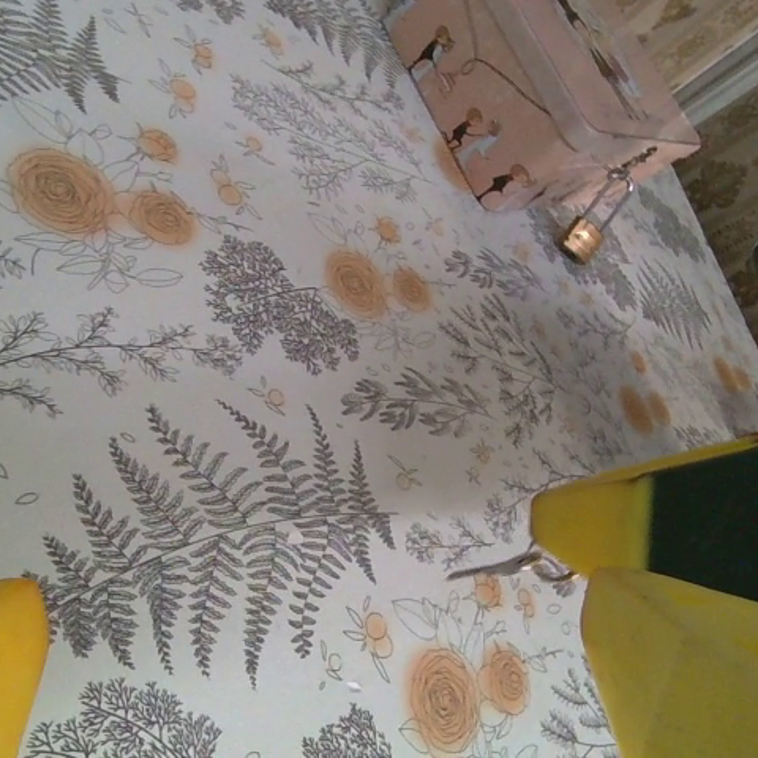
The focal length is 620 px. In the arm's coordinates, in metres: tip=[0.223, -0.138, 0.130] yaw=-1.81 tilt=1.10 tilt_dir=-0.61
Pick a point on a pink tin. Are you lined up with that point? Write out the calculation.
Pink tin: pixel (544, 95)
Spot straight below the gripper: (79, 666)
Error right in the picture ≈ 0.206 m
Error up in the picture ≈ 0.326 m
Picture right, in the arm's axes = (cos(yaw), sin(yaw)) = (cos(-1.81), sin(-1.81)) = (-0.237, -0.972)
Picture up, in the arm's axes = (-sin(yaw), cos(yaw)) = (0.972, -0.237)
Move = error right × picture right + error up × picture up = 0.206 × (-0.237, -0.972) + 0.326 × (0.972, -0.237) = (0.268, -0.277) m
Goal = tip + move = (0.223, -0.138) + (0.268, -0.277) = (0.491, -0.415) m
Distance to move = √(0.268² + (-0.277)²) = 0.385 m
Lined up (within 0.02 m)? 0.385 ≥ 0.02, so no
